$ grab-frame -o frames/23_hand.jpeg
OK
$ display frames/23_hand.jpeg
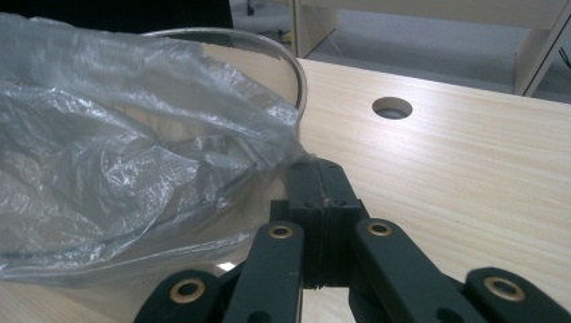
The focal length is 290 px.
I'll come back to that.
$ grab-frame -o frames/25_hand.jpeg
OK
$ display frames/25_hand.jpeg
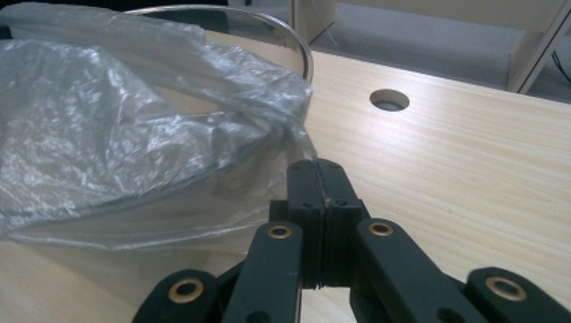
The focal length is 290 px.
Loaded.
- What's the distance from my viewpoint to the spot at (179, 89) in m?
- Looking through the camera, the spot at (179, 89) is about 0.170 m away.
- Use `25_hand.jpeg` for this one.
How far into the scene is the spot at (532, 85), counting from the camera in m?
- The z-distance from the camera to the spot at (532, 85) is 1.444 m.
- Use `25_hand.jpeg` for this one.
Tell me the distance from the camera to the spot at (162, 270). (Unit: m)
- The range from the camera to the spot at (162, 270) is 0.226 m.
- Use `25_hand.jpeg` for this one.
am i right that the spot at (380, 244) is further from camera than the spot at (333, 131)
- no
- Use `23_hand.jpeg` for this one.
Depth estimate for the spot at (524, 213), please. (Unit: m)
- Looking through the camera, the spot at (524, 213) is about 0.254 m away.
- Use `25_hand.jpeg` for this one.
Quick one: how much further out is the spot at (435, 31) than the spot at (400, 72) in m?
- The camera's distance to the spot at (435, 31) is greater than its distance to the spot at (400, 72) by 1.554 m.
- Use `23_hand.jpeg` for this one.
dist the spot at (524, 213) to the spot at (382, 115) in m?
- The vector from the spot at (524, 213) to the spot at (382, 115) has a length of 0.177 m.
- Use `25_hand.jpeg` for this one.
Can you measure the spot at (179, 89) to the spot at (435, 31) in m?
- The vector from the spot at (179, 89) to the spot at (435, 31) has a length of 2.277 m.
